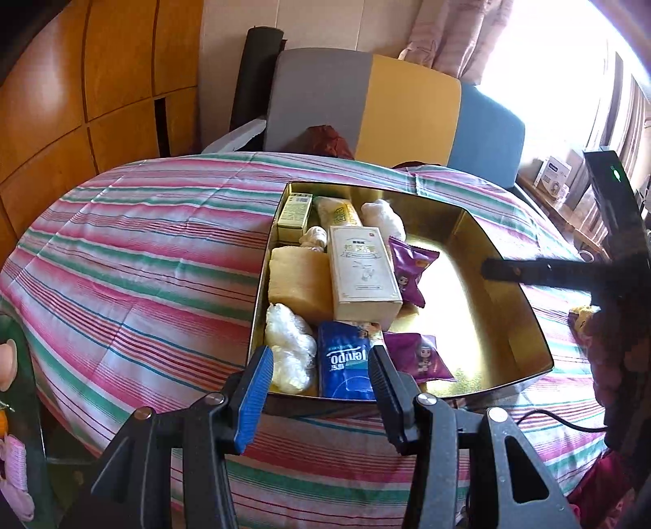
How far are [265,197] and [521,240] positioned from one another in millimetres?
551

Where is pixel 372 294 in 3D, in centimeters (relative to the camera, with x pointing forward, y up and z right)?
(19.2, -0.9, 4.1)

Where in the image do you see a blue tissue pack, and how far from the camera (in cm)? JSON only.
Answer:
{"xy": [346, 366], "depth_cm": 17.3}

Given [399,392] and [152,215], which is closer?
[399,392]

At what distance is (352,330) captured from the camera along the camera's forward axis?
0.195 m

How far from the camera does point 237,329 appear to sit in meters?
0.220

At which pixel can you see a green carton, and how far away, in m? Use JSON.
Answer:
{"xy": [294, 211], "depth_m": 0.291}

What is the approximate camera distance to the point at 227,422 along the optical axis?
0.217ft

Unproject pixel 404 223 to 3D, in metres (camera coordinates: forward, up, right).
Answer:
(0.359, 0.092, 0.128)

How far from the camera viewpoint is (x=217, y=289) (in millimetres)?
248

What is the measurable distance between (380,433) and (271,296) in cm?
14.1

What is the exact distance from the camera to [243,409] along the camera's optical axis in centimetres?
7.0

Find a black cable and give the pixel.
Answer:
(561, 419)

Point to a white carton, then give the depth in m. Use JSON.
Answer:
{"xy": [362, 277], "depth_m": 0.204}

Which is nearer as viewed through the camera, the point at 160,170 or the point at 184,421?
the point at 184,421

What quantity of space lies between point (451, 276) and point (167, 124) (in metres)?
1.210

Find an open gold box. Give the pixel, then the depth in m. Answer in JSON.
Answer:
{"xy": [468, 291], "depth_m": 0.284}

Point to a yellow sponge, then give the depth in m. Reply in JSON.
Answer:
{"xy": [298, 280], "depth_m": 0.215}

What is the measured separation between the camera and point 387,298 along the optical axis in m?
0.190

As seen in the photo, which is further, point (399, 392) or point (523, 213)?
point (523, 213)

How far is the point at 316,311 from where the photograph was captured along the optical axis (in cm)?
20.2

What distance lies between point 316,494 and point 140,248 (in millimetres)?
345

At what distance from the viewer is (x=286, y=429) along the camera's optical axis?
16.2cm
